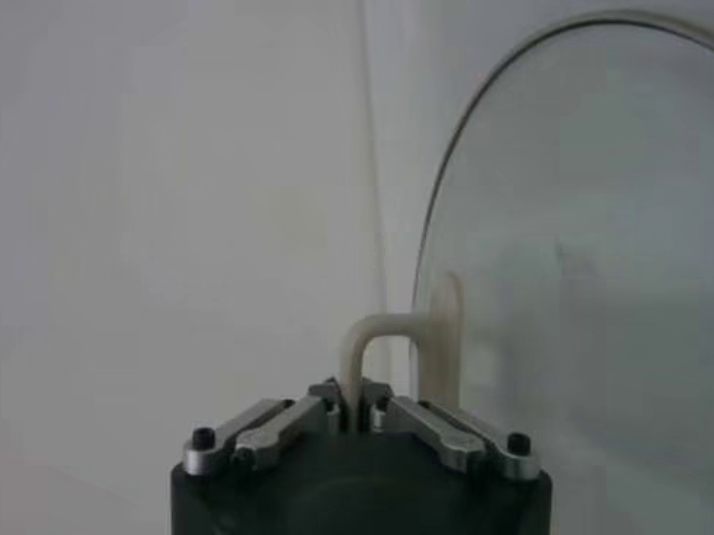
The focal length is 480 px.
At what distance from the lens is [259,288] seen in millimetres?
424

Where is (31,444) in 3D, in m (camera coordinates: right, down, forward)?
(-0.277, 0.150, 0.387)

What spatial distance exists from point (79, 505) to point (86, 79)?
370mm

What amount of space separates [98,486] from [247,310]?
7.74 inches

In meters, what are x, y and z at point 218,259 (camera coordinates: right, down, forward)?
(-0.124, -0.007, 0.419)

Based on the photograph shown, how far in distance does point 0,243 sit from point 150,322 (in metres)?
0.144

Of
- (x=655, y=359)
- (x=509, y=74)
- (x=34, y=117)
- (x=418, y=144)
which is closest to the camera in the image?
(x=655, y=359)

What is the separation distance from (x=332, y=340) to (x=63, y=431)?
0.244 metres

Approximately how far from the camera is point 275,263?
0.427 meters

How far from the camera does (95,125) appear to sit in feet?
1.339

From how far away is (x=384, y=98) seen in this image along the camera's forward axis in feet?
1.284

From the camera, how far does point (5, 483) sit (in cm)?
38.2

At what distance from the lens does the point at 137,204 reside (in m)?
0.411

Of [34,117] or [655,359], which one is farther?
[34,117]

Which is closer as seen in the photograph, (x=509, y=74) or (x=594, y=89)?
(x=594, y=89)

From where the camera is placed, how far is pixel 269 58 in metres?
0.434

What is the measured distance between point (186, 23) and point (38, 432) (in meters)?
0.382

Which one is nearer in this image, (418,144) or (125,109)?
(418,144)

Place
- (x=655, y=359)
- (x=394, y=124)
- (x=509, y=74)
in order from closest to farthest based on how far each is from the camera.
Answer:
(x=655, y=359) → (x=509, y=74) → (x=394, y=124)

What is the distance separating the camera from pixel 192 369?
1.350 feet

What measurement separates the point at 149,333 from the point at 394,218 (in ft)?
0.766

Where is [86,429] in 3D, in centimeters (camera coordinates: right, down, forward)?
(-23.3, 13.9, 39.5)

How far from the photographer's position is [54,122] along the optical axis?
0.403m
